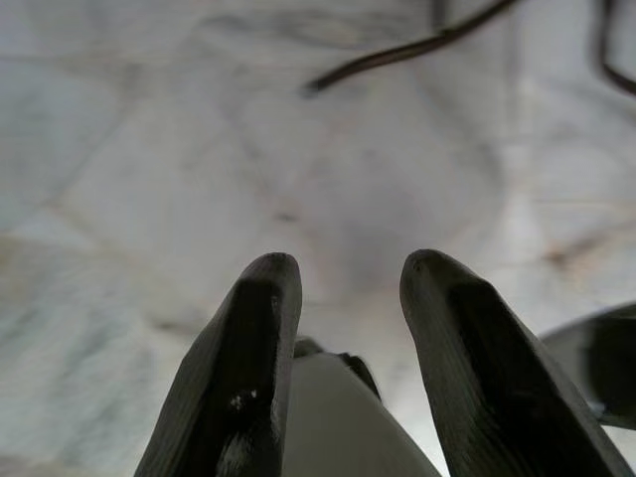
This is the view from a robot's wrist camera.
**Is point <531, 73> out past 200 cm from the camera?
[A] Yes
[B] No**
B

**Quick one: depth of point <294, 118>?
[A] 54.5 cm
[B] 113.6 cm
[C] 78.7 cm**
C

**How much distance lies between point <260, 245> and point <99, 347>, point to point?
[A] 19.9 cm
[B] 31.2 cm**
B

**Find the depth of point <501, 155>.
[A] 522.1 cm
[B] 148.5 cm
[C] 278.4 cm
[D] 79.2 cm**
D

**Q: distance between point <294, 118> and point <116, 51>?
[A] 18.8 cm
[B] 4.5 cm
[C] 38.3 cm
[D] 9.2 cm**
C

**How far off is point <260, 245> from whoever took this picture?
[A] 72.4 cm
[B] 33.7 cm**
A

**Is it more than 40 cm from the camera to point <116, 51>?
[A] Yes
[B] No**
A

